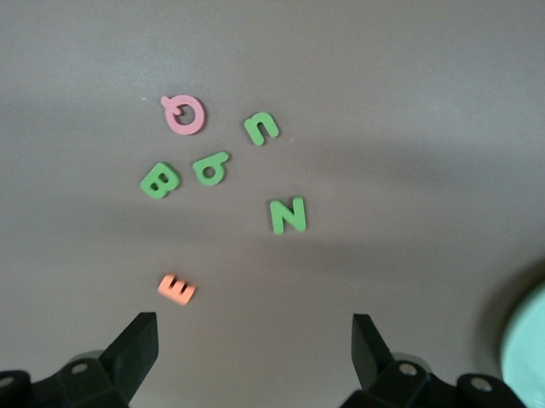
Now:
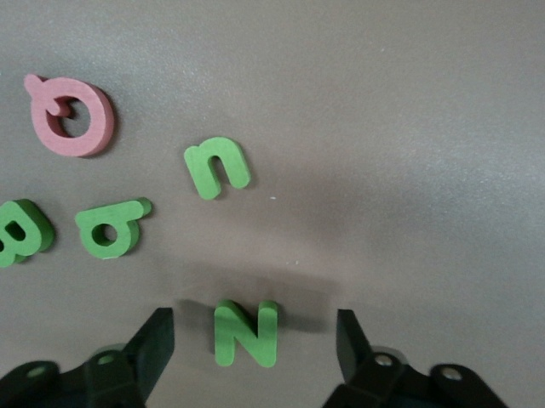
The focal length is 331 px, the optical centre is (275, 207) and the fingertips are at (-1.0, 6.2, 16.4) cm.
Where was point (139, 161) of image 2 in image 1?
[220, 131]
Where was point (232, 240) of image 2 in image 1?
[273, 167]
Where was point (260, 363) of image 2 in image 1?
[297, 228]
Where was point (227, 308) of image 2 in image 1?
[276, 202]
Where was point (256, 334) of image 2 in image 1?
[293, 213]
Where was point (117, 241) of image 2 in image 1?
[216, 175]
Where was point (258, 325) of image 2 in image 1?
[293, 208]
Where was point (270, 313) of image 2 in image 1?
[299, 200]
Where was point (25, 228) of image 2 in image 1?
[168, 175]
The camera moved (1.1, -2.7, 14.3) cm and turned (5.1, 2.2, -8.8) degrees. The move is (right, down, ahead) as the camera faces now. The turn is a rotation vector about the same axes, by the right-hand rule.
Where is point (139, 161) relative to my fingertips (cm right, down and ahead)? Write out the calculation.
Match in image 1: (220, 131)
Lens distortion: small
With the camera's turn undone = (220, 131) rotated by (-5.1, -2.2, 8.8) degrees = (218, 153)
Disparity in x = 218 − 139 = 79 px
Pixels from centre = 218 − 275 = -57 px
Depth = (focal length × move right − pixels from centre × move ahead) ÷ disparity = (331 × 1.1 − (-57) × 14.3) ÷ 79 = (364.1 − (-815.1)) ÷ 79 = 1179.2 ÷ 79 = 14.9 cm
Right of the camera = (x − centre x) × depth ÷ focal length = (139 − 275) × 14.9 ÷ 331 = -6.1 cm
Down from the camera = (y − centre y) × depth ÷ focal length = (161 − 207) × 14.9 ÷ 331 = -2.1 cm
From the fingertips = (right, down, depth) − fingertips = (-6.1, -2.1, 14.9) − (-1.0, 6.2, 16.4) = (-5.1, -8.3, -1.5) cm
Between the fingers? no
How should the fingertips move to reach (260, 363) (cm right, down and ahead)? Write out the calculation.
Match in image 1: (297, 228)
Lens distortion: small
With the camera's turn undone = (297, 228) rotated by (-5.1, -2.2, 8.8) degrees = (279, 260)
Disparity in y = 260 − 363 = -103 px
Pixels from centre = 260 − 207 = 53 px
Depth = (focal length × move down − pixels from centre × move ahead) ÷ disparity = (331 × (-2.7) − 53 × 14.3) ÷ (-103) = (-893.7 − 757.9) ÷ (-103) = -1651.6 ÷ (-103) = 16.0 cm
Right of the camera = (x − centre x) × depth ÷ focal length = (260 − 275) × 16.0 ÷ 331 = -0.7 cm
Down from the camera = (y − centre y) × depth ÷ focal length = (363 − 207) × 16.0 ÷ 331 = 7.5 cm
From the fingertips = (right, down, depth) − fingertips = (-0.7, 7.5, 16.0) − (-1.0, 6.2, 16.4) = (0.3, 1.3, -0.4) cm
Between the fingers? maybe
